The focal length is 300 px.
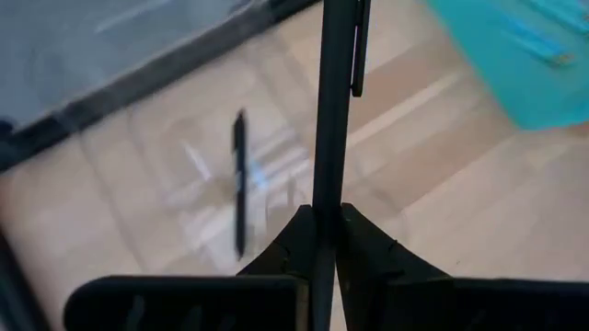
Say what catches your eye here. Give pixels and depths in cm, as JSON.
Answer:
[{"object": "black pen", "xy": [335, 101], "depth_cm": 9.0}]

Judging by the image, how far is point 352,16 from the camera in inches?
3.30

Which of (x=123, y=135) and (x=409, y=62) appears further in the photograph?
(x=409, y=62)

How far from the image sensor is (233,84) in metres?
0.317

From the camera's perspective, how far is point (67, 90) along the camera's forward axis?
30.1cm

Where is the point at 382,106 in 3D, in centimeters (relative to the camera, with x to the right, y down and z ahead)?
(9.3, -6.9, 32.5)

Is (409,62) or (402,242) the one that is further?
(409,62)

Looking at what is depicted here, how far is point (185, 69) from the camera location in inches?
12.33

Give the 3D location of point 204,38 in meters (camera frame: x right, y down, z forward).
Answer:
(-0.099, -0.141, 0.319)

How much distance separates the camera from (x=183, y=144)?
0.304 meters

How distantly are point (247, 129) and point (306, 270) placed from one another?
0.858 feet

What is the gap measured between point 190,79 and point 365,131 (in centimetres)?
19.5

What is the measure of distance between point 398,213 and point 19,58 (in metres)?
0.424

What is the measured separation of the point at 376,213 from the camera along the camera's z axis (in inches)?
12.05

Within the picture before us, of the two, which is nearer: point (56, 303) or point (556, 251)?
point (56, 303)

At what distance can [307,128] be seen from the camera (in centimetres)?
31.6

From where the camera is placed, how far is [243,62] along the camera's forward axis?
1.056ft

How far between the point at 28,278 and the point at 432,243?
39.1 cm
